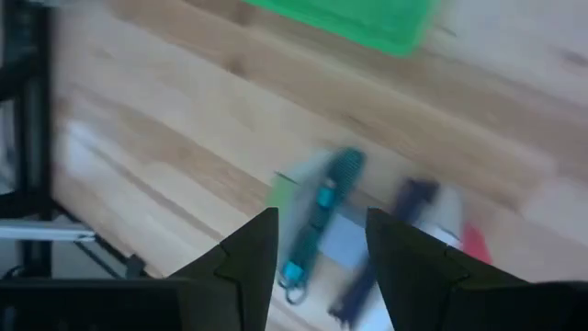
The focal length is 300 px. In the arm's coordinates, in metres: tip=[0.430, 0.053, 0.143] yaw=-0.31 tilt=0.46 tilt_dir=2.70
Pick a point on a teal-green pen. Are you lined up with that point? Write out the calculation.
Teal-green pen: at (323, 207)
Where the gripper would land: (391, 140)
Offset right in the image ≈ -0.049 m
Offset up in the image ≈ -0.062 m
Image right, in the arm's axes = (cos(yaw), sin(yaw)) = (cos(-0.31), sin(-0.31)) = (0.952, -0.305)
Image up, in the arm's axes = (-sin(yaw), cos(yaw)) = (0.305, 0.952)
Move = offset right · image right + offset up · image up = -0.049 · (0.952, -0.305) + (-0.062) · (0.305, 0.952) = (-0.066, -0.044) m
Target = tip + move = (0.430, 0.053) + (-0.066, -0.044) = (0.364, 0.009) m
Length of the move = √((-0.066)² + (-0.044)²) = 0.079 m
Lined up (within 0.02 m)? 0.079 ≥ 0.02, so no
